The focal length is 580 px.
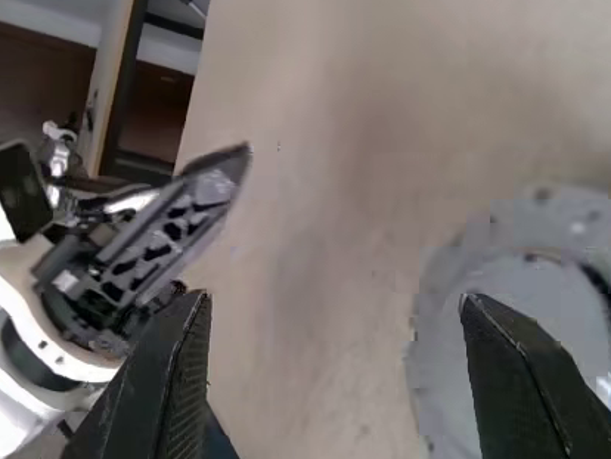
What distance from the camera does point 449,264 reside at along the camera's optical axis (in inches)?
8.37

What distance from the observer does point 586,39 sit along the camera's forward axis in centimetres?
18.2

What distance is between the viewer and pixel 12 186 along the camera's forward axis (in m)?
0.222

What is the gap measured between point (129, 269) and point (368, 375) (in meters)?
0.113

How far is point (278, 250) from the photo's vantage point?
0.363 metres

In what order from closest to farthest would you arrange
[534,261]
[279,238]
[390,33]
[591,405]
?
[591,405], [534,261], [390,33], [279,238]

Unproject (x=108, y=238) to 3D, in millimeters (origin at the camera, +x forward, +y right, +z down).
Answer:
(211, -73, 3)

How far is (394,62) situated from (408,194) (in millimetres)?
72

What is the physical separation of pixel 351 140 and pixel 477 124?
3.79 inches

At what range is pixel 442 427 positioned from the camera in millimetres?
198

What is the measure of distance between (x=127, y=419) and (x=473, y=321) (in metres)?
0.057

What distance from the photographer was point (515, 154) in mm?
195

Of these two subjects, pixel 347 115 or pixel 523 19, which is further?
pixel 347 115

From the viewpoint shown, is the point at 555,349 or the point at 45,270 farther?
the point at 45,270

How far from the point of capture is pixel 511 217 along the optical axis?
0.187m

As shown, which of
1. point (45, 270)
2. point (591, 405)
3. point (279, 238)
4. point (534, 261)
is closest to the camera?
point (591, 405)

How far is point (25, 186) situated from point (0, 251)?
30 millimetres

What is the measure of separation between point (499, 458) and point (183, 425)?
0.148 feet

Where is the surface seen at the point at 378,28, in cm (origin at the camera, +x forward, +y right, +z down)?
(30.6, 3.8, -10.5)

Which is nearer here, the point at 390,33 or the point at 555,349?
the point at 555,349

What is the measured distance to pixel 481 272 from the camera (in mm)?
193

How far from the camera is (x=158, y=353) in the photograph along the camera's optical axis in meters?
0.077

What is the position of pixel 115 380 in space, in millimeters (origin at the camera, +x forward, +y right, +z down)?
(74, -24, 19)
